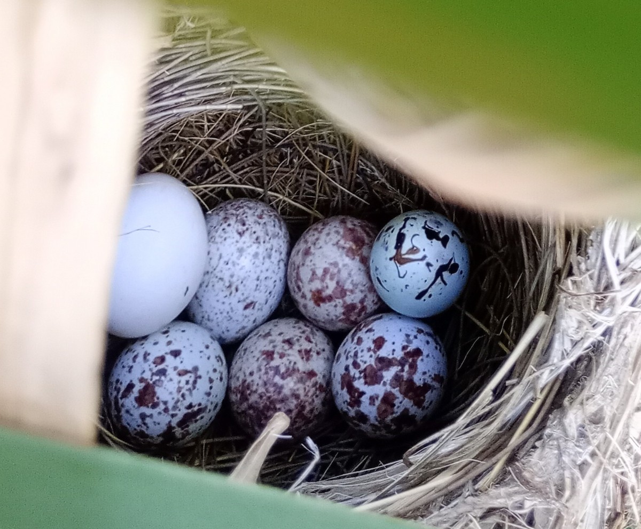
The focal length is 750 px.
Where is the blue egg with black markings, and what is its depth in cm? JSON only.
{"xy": [420, 263], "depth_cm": 12.5}
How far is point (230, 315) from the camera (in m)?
0.135
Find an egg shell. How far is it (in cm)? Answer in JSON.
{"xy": [156, 256], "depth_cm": 12.2}
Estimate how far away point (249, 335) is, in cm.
13.7
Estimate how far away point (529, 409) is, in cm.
10.7
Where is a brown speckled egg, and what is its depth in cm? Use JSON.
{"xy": [241, 269], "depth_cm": 13.4}
